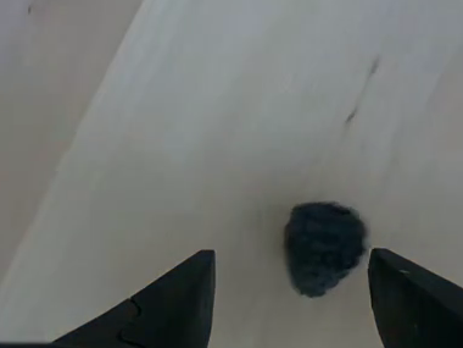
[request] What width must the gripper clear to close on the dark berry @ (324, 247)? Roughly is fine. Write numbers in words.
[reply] two centimetres
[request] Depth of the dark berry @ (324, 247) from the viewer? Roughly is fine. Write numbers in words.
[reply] eleven centimetres
